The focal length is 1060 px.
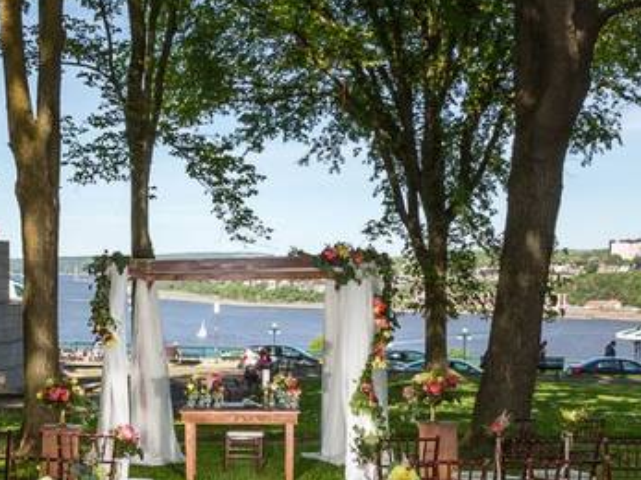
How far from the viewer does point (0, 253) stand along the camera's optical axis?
2558 centimetres

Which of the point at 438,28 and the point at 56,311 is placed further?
the point at 438,28

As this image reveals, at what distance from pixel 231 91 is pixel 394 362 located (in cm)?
1758

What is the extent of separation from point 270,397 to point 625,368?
36257mm

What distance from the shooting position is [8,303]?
2603 cm

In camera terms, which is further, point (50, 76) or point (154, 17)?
point (154, 17)

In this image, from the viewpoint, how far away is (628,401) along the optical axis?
85.7 ft

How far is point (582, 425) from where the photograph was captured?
12112mm

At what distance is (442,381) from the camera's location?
505 inches

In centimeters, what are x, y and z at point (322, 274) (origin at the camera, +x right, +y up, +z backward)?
(0, -46, -1401)

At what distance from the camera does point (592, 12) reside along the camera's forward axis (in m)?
14.5

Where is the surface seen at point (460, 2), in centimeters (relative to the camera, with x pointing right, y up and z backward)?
(272, 468, -2257)

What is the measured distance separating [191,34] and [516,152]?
12511 millimetres

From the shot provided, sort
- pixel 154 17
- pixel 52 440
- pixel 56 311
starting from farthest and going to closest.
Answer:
1. pixel 154 17
2. pixel 56 311
3. pixel 52 440

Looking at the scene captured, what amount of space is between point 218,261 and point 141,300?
1.30 metres

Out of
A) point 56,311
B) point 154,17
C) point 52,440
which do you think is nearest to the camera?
point 52,440

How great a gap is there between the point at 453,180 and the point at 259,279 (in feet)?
40.8

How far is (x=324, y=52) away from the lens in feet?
76.7

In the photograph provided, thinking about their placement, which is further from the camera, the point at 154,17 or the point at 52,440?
the point at 154,17

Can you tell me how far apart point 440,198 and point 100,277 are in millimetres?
11241

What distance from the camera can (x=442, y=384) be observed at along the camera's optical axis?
41.8 feet

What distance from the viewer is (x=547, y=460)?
9.24m

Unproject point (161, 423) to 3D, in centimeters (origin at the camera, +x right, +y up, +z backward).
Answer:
(-229, -264, -1500)
